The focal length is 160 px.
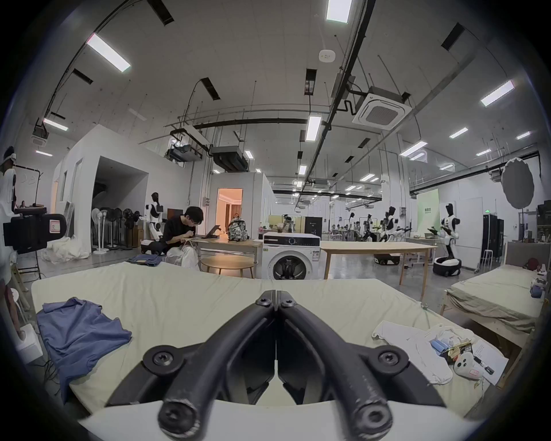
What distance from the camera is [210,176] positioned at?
6.814 m

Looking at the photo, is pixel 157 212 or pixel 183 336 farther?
pixel 157 212

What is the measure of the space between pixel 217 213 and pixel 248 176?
7.065ft

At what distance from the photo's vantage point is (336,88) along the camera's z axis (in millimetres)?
3899

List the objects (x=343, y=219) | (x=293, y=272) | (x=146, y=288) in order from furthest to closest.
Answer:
(x=343, y=219)
(x=293, y=272)
(x=146, y=288)

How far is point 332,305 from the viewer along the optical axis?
0.710 metres

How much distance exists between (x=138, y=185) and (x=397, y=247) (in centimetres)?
684.2

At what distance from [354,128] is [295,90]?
3.438 m

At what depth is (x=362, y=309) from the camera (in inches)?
25.53

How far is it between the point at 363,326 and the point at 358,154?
10.114 m

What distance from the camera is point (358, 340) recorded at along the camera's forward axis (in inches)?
16.60

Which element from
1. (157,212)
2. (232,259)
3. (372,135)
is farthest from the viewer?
(372,135)

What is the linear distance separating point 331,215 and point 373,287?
7.891 m

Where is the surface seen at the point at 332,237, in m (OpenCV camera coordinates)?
(3.015, 0.915, 8.322)

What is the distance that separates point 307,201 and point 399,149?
5.527 m

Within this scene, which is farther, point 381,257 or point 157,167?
point 157,167

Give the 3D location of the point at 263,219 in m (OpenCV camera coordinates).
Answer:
(-0.549, -0.053, 7.317)

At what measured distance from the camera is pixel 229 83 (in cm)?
392.0

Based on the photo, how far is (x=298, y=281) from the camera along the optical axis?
1084 mm

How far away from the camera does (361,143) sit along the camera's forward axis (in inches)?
282.86

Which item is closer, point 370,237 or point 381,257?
point 381,257

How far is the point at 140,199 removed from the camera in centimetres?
412.2

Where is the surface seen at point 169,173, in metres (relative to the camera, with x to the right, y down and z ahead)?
(-4.023, -1.771, 5.176)
